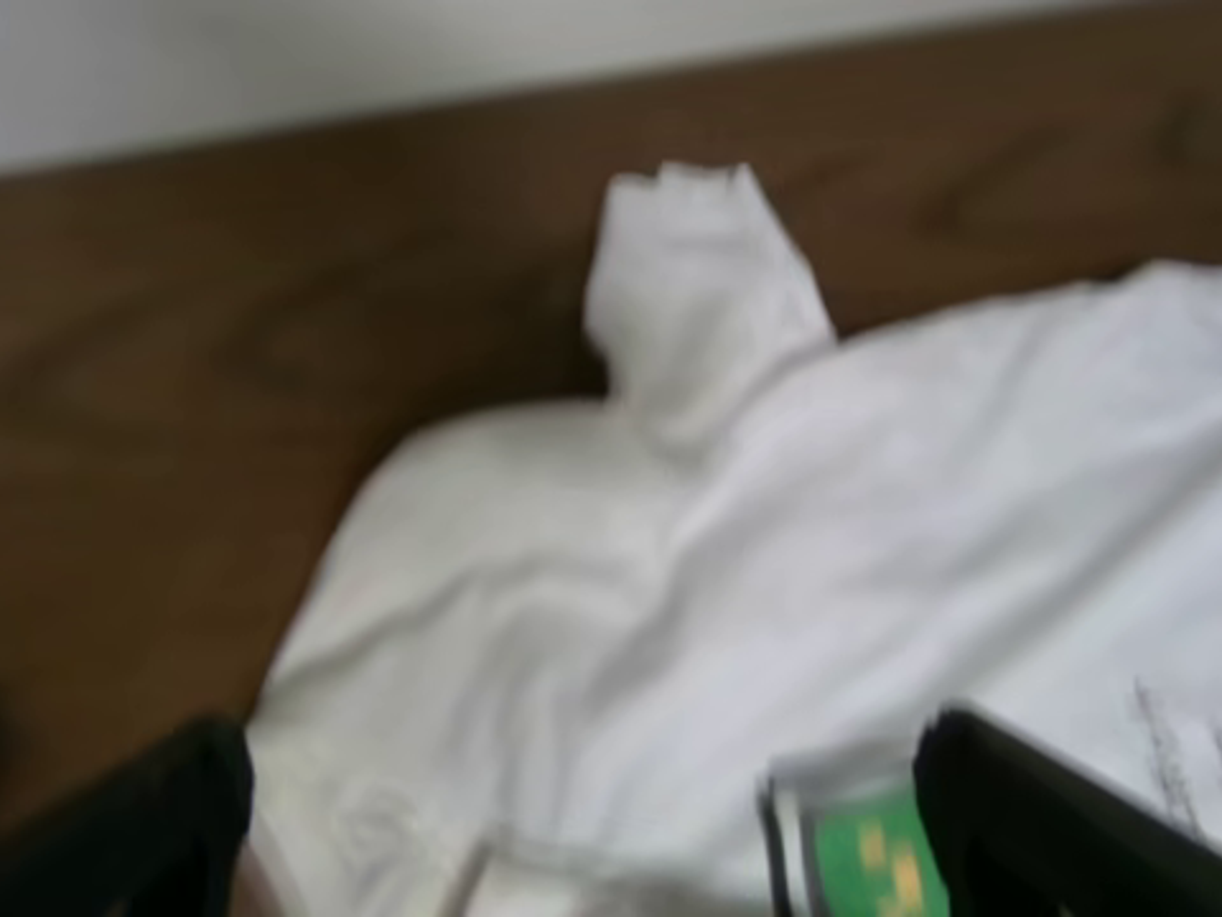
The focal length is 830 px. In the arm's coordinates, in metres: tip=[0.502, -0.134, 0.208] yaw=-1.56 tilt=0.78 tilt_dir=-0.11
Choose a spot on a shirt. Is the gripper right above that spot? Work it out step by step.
Shirt: at (963, 485)
Going straight down, the gripper lands at: (508, 739)
Offset right in the picture ≈ 0.183 m
Offset up in the picture ≈ 0.101 m
Picture right, in the arm's axes = (cos(yaw), sin(yaw)) = (cos(-1.56), sin(-1.56)) = (0.011, -1.000)
Picture up, in the arm's axes = (-sin(yaw), cos(yaw)) = (1.000, 0.011)
Move = offset right × picture right + offset up × picture up = 0.183 × (0.011, -1.000) + 0.101 × (1.000, 0.011) = (0.103, -0.182) m
Target = tip + move = (0.502, -0.134) + (0.103, -0.182) = (0.605, -0.316) m
Length of the move = √(0.103² + (-0.182)²) = 0.209 m
Lined up (within 0.02 m)? 0.209 ≥ 0.02, so no
